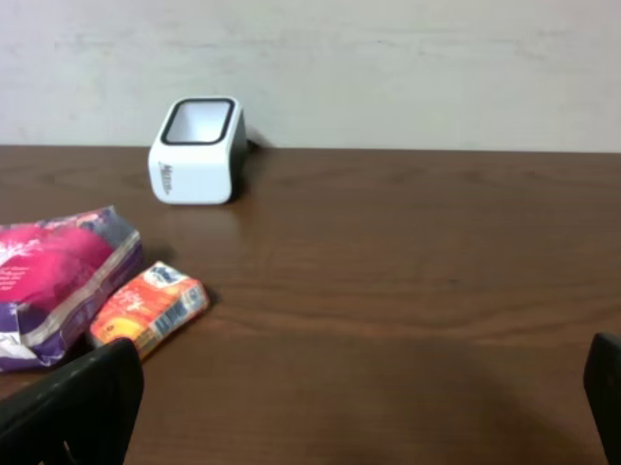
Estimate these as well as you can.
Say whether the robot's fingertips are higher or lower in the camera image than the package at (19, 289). lower
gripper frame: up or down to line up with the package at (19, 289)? down
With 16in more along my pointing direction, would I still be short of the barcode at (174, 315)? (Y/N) N
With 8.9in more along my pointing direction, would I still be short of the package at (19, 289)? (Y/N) N
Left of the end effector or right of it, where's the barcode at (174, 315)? left
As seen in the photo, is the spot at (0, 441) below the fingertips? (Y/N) Y
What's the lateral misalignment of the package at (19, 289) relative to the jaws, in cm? 20.0 left
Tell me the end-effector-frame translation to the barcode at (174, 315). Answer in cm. 13.3 left, 12.5 down, 18.7 forward
